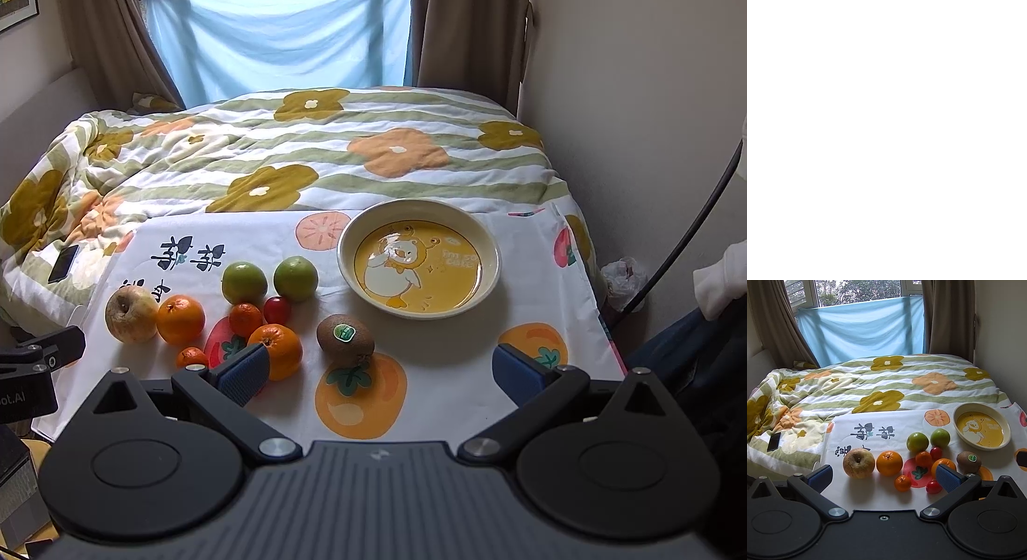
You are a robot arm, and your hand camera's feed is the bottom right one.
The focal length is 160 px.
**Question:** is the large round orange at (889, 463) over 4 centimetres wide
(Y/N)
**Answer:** Y

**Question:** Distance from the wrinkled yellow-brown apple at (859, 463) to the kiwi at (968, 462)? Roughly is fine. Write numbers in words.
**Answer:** twenty-five centimetres

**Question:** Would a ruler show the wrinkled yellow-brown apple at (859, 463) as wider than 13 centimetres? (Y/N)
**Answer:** N

